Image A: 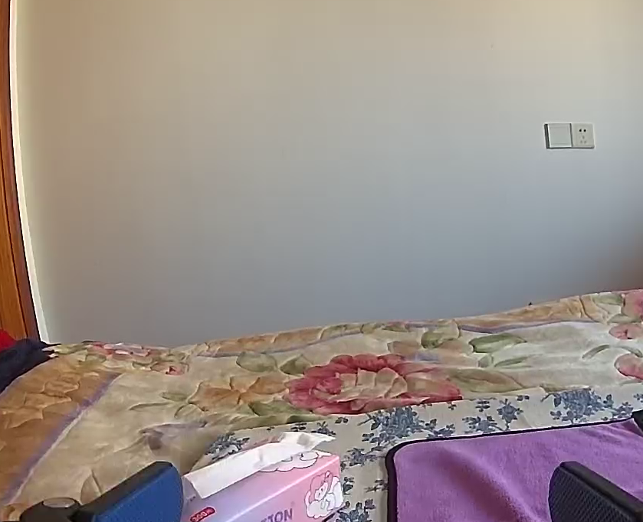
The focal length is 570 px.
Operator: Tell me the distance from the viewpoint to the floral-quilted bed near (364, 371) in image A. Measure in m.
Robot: 0.95
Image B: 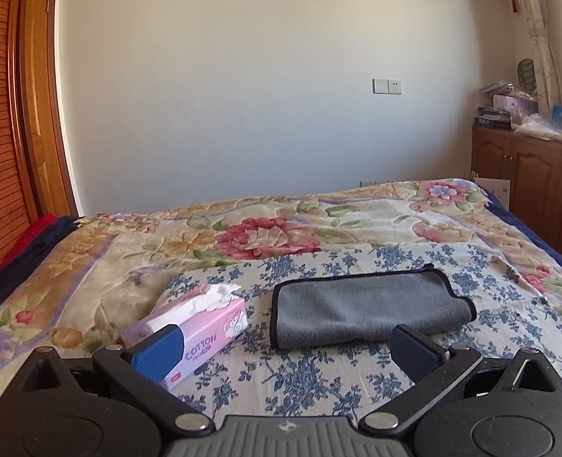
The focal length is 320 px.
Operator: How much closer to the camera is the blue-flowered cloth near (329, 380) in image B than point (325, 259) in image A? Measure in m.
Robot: 1.59
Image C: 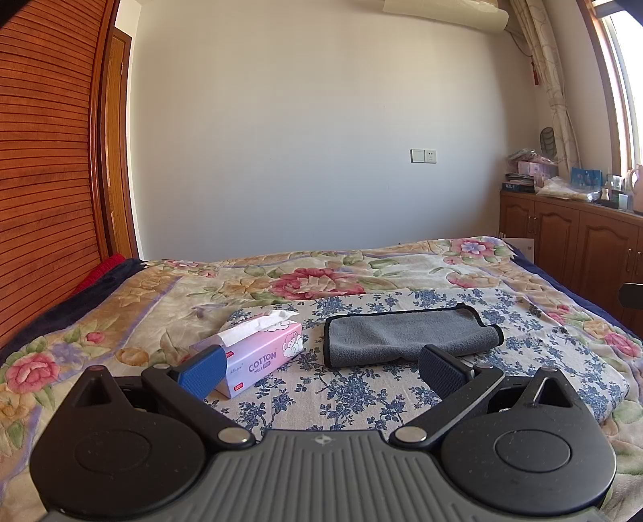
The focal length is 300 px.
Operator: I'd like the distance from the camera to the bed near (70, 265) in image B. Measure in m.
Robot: 0.68
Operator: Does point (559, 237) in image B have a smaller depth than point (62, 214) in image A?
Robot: yes
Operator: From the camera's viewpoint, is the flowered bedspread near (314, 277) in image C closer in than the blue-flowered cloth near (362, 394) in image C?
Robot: no
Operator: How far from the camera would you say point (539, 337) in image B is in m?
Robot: 0.35
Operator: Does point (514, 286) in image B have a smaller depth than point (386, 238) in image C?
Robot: yes
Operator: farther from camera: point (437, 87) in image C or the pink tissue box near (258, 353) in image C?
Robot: point (437, 87) in image C
